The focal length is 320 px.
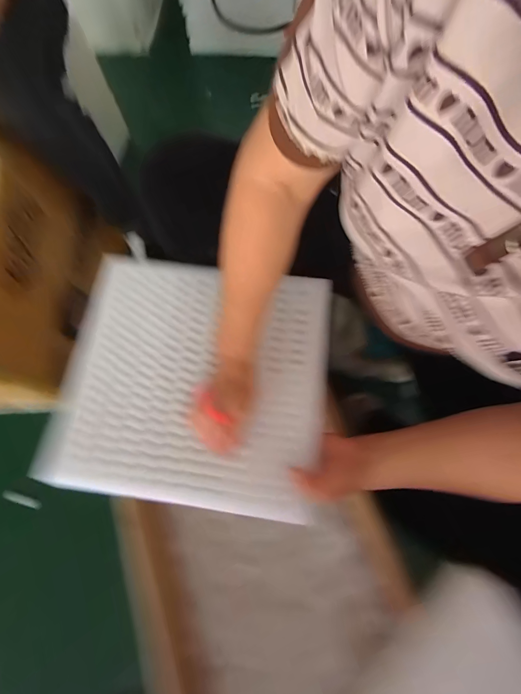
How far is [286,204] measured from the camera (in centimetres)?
34.5

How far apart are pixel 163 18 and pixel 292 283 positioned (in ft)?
3.710

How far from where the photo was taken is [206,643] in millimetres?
452

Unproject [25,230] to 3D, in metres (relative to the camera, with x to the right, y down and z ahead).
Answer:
(-0.399, -0.198, 0.547)

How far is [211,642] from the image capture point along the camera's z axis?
45.1cm

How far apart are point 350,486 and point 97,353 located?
15.00 inches

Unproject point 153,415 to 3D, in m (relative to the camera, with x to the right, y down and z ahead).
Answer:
(-0.146, 0.094, 0.442)

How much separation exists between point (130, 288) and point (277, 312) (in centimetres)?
22.4

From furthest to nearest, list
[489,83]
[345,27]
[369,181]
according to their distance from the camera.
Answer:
[369,181] → [345,27] → [489,83]

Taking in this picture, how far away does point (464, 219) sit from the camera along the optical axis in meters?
0.217

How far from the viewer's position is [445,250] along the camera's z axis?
233 mm

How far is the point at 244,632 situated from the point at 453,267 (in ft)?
1.783

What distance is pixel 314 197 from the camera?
356 millimetres

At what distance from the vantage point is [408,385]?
27.38 inches

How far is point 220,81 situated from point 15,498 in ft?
4.633

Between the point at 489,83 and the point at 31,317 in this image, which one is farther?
the point at 31,317

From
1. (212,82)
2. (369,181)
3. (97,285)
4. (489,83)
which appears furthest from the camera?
(212,82)

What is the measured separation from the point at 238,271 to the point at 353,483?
28.3cm

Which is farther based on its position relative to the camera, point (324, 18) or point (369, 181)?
point (369, 181)

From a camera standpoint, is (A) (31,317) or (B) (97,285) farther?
(A) (31,317)

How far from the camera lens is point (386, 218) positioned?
25.6 centimetres

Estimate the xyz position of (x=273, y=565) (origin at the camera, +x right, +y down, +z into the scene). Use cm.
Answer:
(2.1, 34.2, 50.4)

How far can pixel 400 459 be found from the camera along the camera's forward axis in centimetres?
38.4
